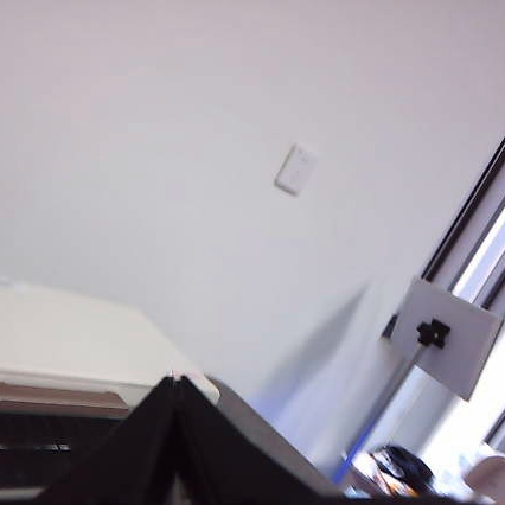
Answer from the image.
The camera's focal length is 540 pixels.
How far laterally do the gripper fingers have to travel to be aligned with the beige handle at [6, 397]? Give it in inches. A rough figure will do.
left by 5
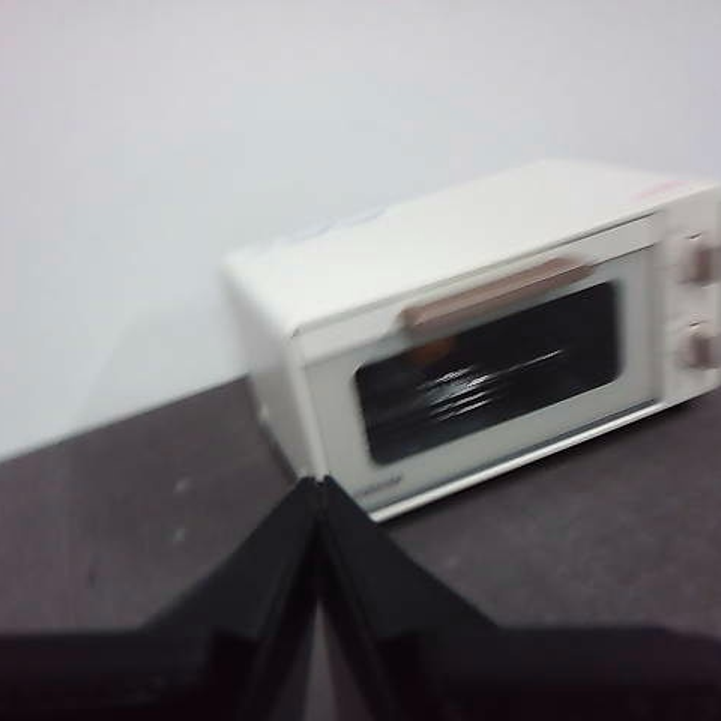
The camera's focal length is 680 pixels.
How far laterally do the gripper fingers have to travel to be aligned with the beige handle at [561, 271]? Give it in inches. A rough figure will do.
right by 7
